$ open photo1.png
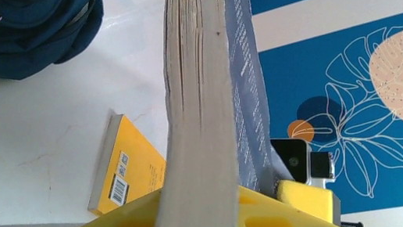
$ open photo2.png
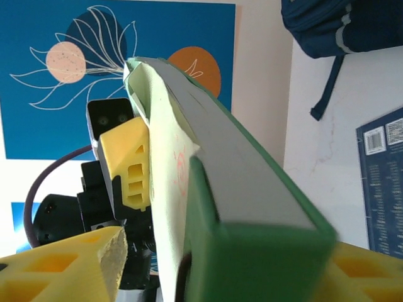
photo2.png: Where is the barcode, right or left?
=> Right.
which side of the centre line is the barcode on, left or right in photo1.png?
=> Left.
